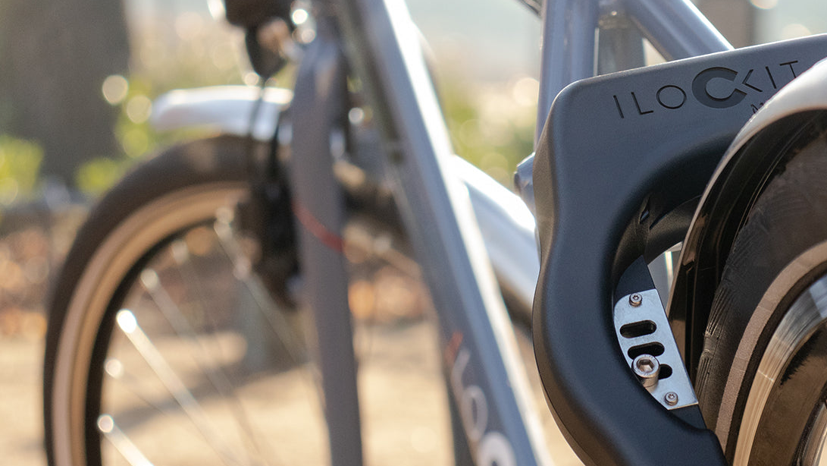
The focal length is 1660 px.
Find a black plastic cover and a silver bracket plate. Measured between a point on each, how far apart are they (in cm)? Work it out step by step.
Black plastic cover: at (624, 221), depth ≈ 61.3 cm
Silver bracket plate: at (655, 344), depth ≈ 61.3 cm
Difference in the image plane ≈ 4.7 cm
Depth difference = 61.3 − 61.3 = 0.0 cm
Straight-line distance = √(difference in the image plane² + depth difference²) = √(4.7² + 0.0²) = 4.7 cm
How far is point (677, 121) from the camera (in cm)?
62.9
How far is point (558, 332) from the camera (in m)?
0.599
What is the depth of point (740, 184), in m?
0.611
